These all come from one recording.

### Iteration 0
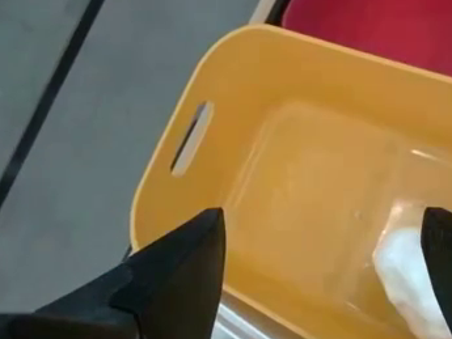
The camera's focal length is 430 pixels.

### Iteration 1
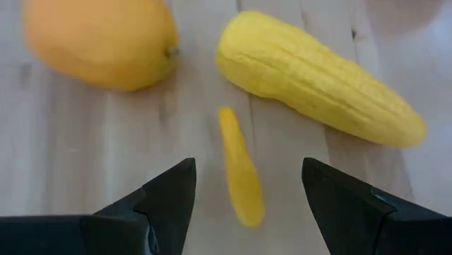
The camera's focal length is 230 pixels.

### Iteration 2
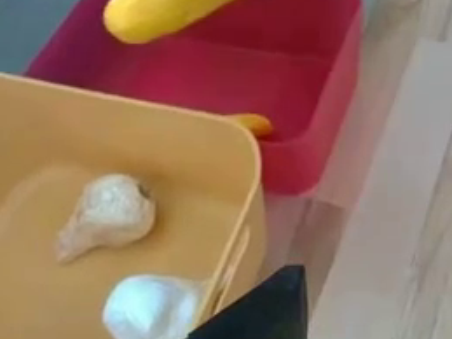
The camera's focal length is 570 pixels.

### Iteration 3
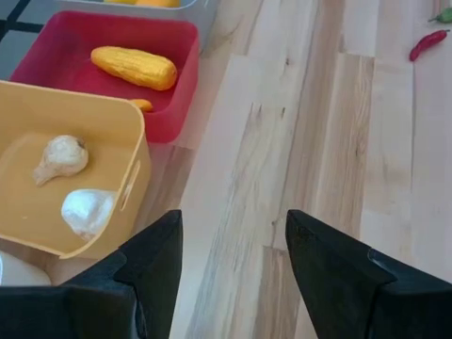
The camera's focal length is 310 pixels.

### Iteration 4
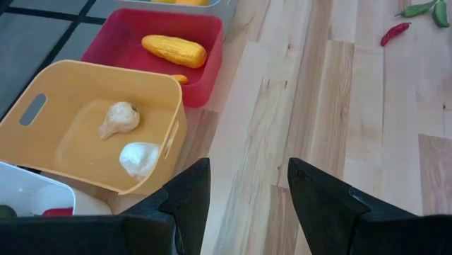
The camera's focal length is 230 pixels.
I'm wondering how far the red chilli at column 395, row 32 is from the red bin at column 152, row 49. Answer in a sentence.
From the red bin at column 152, row 49 to the red chilli at column 395, row 32 it is 39.6cm.
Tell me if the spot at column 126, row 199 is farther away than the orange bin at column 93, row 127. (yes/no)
No.
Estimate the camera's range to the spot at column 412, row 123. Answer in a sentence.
Looking through the camera, the spot at column 412, row 123 is about 30.5cm away.
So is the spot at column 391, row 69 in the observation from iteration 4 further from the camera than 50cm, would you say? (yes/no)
No.
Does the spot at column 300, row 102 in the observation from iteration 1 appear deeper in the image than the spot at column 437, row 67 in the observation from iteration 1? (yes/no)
No.
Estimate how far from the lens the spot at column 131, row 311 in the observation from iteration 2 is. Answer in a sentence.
The distance from the camera to the spot at column 131, row 311 in the observation from iteration 2 comes out to 28.1cm.
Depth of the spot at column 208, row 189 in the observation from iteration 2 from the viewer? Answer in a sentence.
The estimated depth of the spot at column 208, row 189 in the observation from iteration 2 from the camera is 35.2cm.
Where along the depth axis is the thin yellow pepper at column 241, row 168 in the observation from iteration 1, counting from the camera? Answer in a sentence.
From where the picture was taken, the thin yellow pepper at column 241, row 168 in the observation from iteration 1 is about 12.1cm away.
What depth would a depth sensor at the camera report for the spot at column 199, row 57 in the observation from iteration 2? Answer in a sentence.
From where the picture was taken, the spot at column 199, row 57 in the observation from iteration 2 is about 44.0cm away.
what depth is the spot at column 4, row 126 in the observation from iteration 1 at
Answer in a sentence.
The camera is separated from the spot at column 4, row 126 in the observation from iteration 1 by 13.4cm.
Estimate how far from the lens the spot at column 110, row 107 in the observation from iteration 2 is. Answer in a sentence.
The spot at column 110, row 107 in the observation from iteration 2 appears at a camera distance of 32.9cm.
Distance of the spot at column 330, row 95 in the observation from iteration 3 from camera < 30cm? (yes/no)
No.
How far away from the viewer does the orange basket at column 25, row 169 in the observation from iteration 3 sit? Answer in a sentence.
The distance from the camera to the orange basket at column 25, row 169 in the observation from iteration 3 is 32.9cm.
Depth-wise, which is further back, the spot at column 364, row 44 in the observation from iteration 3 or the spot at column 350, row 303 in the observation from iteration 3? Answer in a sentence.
When the spot at column 364, row 44 in the observation from iteration 3 and the spot at column 350, row 303 in the observation from iteration 3 are compared by camera distance, the farther is the spot at column 364, row 44 in the observation from iteration 3.
